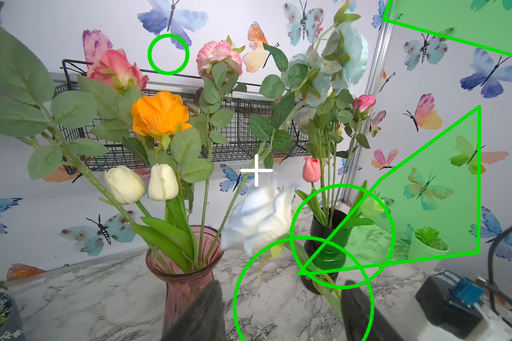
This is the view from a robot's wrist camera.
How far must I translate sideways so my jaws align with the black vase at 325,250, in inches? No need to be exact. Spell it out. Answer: four inches to the right
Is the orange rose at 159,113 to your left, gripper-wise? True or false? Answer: true
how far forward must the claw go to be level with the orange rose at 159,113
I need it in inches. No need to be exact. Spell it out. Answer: eight inches
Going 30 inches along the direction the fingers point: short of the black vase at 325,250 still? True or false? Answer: false
